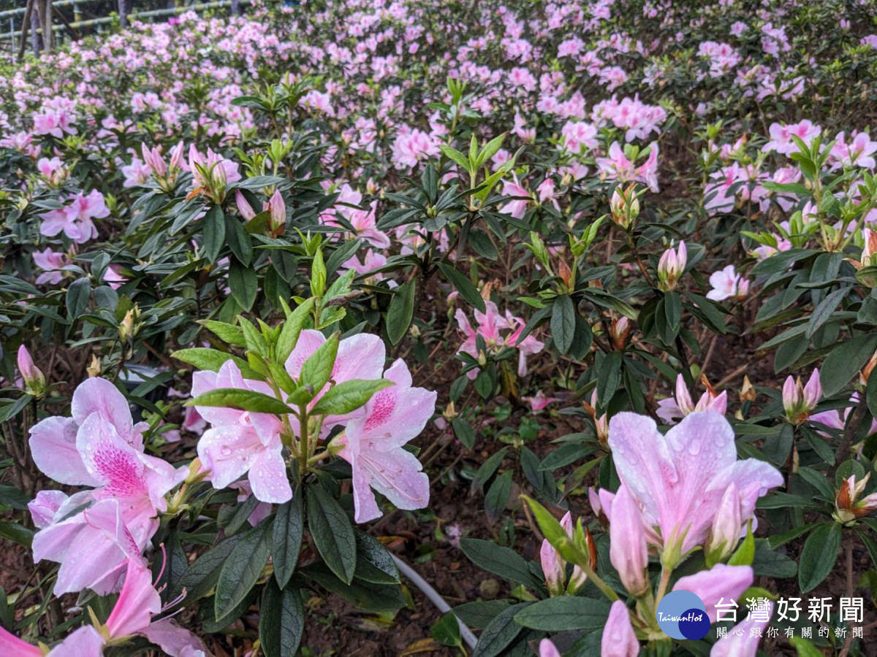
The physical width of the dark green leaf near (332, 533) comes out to 0.8 inches.
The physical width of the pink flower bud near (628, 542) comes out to 0.6 inches.
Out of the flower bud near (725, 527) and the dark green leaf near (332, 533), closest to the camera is the flower bud.
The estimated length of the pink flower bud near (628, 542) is 1.7 inches.
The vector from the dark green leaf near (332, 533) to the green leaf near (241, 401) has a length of 4.2 inches.
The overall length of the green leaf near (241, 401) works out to 1.8 inches.
